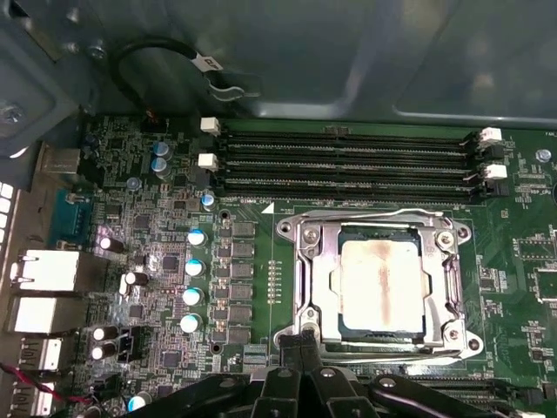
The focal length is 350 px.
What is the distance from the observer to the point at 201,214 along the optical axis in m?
0.181

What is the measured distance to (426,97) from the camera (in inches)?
6.93

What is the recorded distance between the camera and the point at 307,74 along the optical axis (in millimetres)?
164

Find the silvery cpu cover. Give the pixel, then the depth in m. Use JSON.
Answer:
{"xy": [318, 287], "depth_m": 0.168}

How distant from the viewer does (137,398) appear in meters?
0.153

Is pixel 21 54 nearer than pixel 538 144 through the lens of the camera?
Yes

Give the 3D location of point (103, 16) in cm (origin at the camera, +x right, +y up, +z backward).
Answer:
(-6.6, 7.4, -12.9)

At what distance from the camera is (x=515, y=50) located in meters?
0.142

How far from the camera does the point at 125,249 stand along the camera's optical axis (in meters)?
0.176

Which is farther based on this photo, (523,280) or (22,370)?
(523,280)

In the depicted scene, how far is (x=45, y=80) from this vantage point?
4.90 inches

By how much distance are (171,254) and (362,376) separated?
111 millimetres

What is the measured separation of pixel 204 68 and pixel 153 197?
71 mm

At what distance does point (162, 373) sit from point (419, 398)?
0.117 meters

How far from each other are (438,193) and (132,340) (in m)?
0.170

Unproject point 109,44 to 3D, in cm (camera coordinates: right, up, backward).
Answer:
(-6.9, 6.9, -14.1)

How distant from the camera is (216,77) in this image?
167mm
